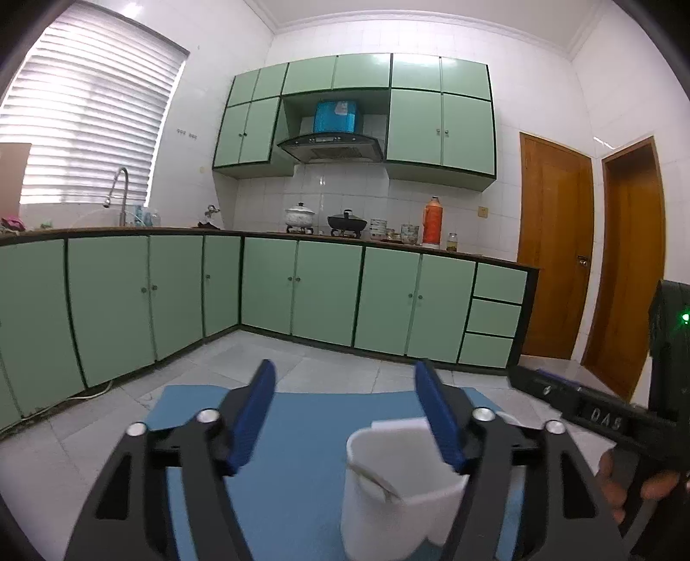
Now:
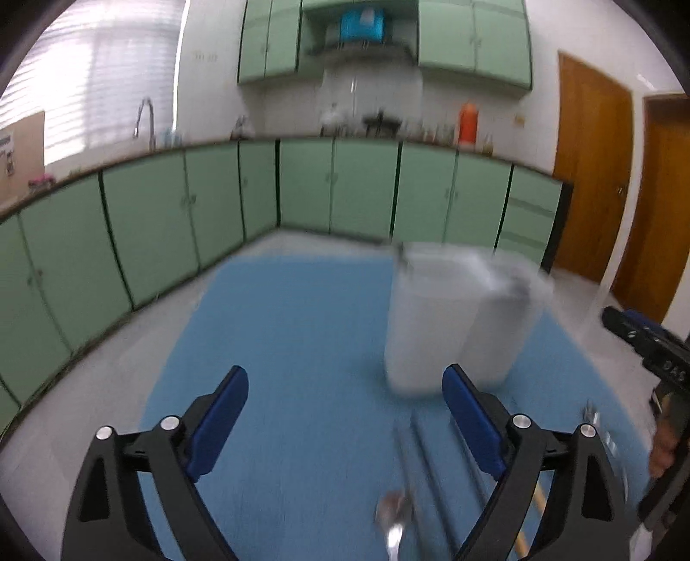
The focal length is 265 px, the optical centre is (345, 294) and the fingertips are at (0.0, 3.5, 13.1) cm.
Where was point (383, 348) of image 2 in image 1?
[340, 518]
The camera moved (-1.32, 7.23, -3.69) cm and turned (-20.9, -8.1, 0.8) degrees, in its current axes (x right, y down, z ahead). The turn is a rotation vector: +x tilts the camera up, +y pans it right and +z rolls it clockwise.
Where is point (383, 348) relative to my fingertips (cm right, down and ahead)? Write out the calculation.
Same point in image 1: (340, 518)
Lens distortion: too large to triangulate
Depth by eye ≈ 28.9 cm
Right of the camera ≈ 4.2 cm
Down from the camera ≈ 6.1 cm
From the fingertips = (right, down, depth) − fingertips = (4.2, 6.1, 28.9) − (0.0, 3.5, 13.1) = (4.2, 2.6, 15.8) cm
Would closing now pinch that exact spot? no
